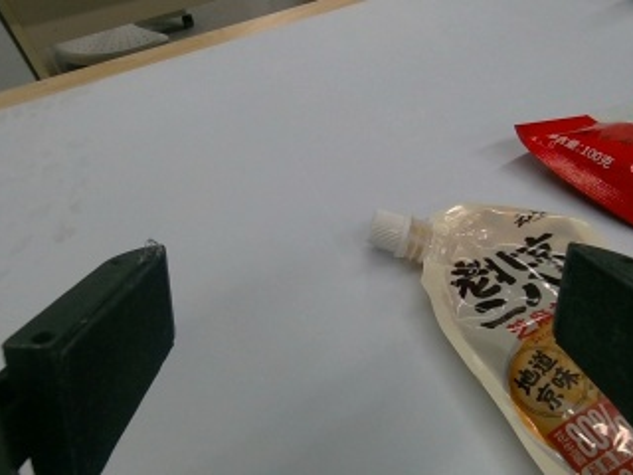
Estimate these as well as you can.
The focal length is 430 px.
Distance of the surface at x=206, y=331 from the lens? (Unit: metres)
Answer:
0.188 m.
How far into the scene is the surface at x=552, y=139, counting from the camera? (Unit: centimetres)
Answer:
23.0 cm.
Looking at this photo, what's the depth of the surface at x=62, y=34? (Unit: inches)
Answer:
46.0 in.
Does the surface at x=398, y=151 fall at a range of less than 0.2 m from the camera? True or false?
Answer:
False.
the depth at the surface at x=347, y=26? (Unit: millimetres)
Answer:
397 mm.
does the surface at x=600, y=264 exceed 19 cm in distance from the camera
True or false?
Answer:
False.
